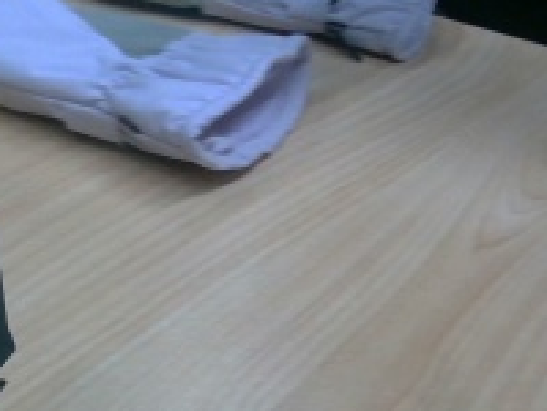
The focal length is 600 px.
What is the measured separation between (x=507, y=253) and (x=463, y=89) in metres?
0.146

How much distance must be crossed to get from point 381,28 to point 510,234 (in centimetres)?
17.0

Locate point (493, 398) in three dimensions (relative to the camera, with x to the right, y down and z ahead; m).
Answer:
(0.060, 0.053, 0.165)

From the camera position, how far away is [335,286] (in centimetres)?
19.7

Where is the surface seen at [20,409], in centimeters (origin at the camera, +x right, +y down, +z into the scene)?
(-6.4, 5.2, 14.6)

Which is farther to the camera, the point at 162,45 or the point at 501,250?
the point at 162,45

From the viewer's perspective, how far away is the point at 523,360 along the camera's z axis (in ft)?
0.584

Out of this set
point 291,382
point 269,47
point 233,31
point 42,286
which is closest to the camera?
point 291,382

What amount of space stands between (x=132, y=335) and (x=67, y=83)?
0.400ft

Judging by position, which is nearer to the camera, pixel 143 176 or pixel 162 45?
pixel 143 176

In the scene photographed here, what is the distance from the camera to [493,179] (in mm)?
262

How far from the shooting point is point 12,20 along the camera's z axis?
267 mm

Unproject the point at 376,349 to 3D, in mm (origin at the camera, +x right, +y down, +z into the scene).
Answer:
(30, 42, 176)

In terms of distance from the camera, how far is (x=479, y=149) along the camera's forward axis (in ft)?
0.928

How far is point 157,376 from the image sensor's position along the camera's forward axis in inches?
6.27

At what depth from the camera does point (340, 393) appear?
161mm

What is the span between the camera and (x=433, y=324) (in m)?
0.186

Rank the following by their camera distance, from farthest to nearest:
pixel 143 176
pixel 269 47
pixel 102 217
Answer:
pixel 269 47 > pixel 143 176 > pixel 102 217

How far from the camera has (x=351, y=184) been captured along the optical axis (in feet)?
0.816

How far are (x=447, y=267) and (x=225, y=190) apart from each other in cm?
8.9

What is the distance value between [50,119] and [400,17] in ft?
0.687

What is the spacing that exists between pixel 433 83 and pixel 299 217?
0.158 m

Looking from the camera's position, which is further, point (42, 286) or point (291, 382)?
point (42, 286)
